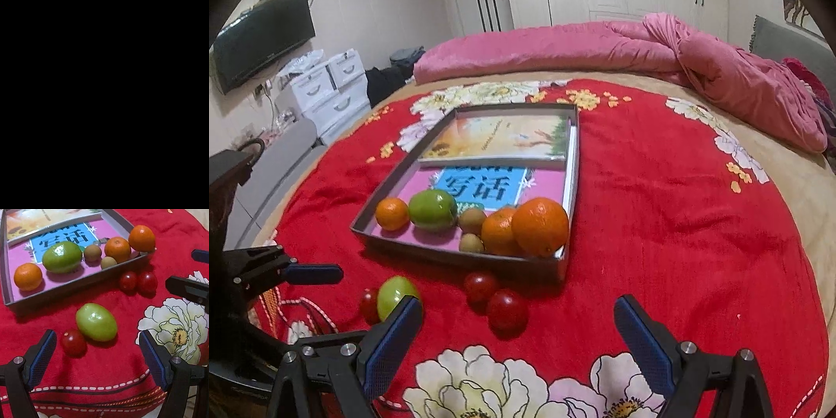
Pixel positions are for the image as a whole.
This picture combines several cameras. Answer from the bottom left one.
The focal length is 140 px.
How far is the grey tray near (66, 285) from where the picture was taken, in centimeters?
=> 15.3 cm
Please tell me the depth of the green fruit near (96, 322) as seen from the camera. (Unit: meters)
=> 0.145 m
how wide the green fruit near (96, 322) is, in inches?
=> 2.0 in
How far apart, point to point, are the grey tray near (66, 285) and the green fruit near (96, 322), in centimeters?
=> 5.3 cm
